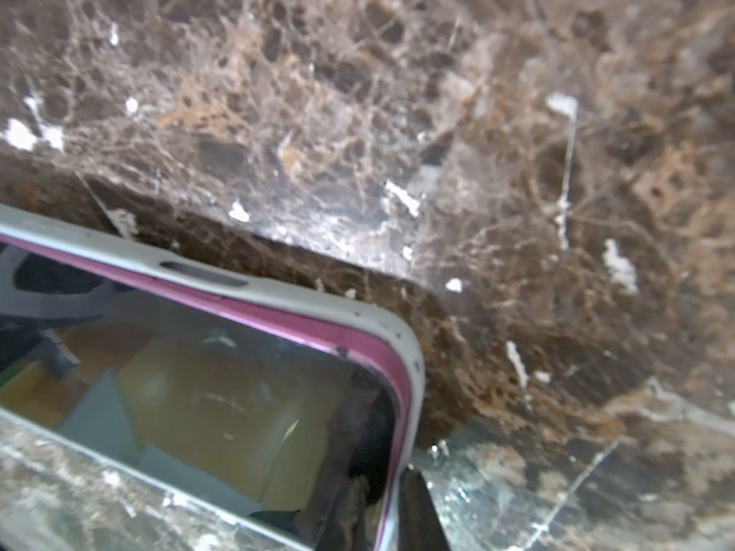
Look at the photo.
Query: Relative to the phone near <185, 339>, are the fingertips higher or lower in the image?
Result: lower
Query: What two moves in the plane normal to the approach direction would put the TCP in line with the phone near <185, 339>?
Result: 4.6 centimetres left, 3.0 centimetres up
